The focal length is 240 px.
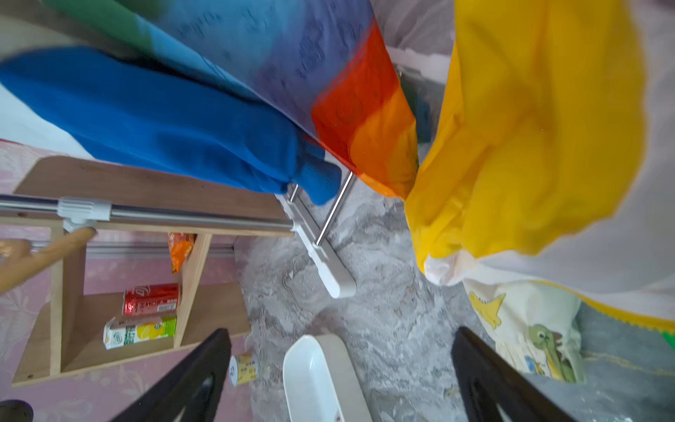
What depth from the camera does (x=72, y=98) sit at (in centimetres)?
11.6

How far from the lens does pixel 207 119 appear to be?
14.4cm

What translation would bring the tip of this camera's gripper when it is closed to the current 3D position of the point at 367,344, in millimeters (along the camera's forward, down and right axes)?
(324, 177, 52)

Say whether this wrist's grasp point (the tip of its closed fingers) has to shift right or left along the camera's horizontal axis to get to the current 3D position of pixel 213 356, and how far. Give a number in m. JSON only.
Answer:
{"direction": "left", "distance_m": 0.045}

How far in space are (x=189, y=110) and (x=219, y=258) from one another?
993mm

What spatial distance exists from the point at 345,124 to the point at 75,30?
17.9cm

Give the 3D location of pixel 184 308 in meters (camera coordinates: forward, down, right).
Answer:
(0.607, 0.244, -0.395)

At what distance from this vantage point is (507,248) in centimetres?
13.3

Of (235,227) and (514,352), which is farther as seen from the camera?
(235,227)

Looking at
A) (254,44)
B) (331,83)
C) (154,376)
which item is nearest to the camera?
(254,44)

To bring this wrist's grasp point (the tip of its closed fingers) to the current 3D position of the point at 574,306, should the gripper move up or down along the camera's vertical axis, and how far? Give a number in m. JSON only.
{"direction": "down", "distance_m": 0.032}

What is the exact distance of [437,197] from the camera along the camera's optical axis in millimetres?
188

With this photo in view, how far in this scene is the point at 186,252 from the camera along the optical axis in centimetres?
57.3

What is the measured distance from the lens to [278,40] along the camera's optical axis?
0.171 metres

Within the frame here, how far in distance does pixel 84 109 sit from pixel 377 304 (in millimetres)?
407

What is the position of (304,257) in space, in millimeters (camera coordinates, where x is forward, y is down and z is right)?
(591, 118, -83)

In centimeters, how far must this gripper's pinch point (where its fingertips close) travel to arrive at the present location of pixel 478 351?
4.9

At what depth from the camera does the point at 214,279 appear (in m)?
0.934

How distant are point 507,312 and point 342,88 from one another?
26.8cm

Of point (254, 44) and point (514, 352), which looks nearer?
point (254, 44)

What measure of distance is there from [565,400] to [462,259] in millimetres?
184

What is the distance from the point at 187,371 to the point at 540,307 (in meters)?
0.290

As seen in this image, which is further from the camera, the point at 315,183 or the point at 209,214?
the point at 209,214

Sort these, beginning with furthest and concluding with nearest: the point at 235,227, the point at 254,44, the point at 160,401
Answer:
the point at 235,227, the point at 254,44, the point at 160,401

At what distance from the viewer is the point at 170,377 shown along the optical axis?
69 millimetres

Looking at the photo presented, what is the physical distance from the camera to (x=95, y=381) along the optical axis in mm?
635

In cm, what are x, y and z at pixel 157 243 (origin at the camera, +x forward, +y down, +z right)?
(88.9, 12.9, -68.0)
